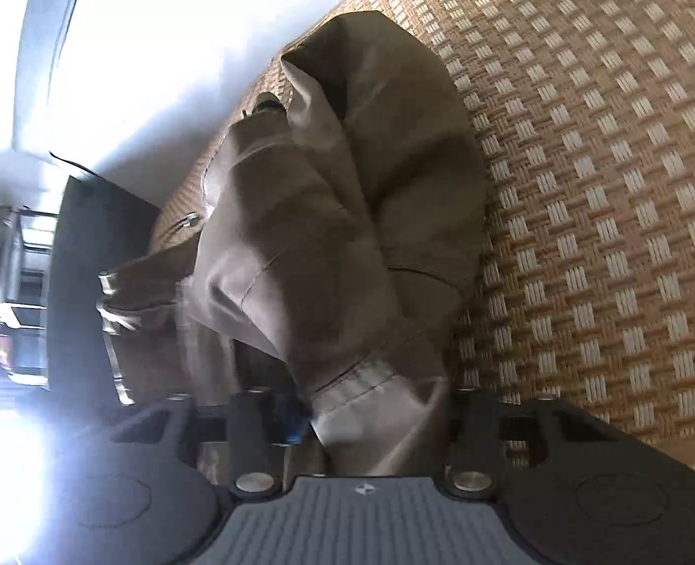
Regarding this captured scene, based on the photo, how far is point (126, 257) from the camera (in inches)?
29.59

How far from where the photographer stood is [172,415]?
7.5 centimetres

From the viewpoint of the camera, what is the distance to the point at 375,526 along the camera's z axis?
4.6cm

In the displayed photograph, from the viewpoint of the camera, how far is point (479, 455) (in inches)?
2.41

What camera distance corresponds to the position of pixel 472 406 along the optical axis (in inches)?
3.20

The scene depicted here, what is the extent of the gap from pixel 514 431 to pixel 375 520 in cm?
4.7

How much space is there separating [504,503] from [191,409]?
7.2cm

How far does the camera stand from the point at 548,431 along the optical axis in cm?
6.6

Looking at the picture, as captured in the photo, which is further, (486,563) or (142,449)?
(142,449)

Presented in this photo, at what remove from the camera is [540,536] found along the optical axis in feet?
0.12

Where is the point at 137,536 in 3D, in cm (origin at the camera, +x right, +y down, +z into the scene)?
(-3.1, 3.7, 3.7)

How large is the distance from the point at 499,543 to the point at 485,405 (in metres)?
0.04

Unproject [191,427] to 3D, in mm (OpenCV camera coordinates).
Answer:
(-36, 33, 73)

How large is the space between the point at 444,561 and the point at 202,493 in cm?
3.9

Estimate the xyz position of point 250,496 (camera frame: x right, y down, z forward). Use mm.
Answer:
(-16, 36, 52)

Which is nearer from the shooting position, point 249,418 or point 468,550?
point 468,550

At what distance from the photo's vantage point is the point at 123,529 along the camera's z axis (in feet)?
0.12

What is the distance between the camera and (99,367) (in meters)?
0.66

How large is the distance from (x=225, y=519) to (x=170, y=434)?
2.9 centimetres

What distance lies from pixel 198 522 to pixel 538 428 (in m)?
0.07

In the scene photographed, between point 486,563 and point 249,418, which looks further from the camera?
point 249,418
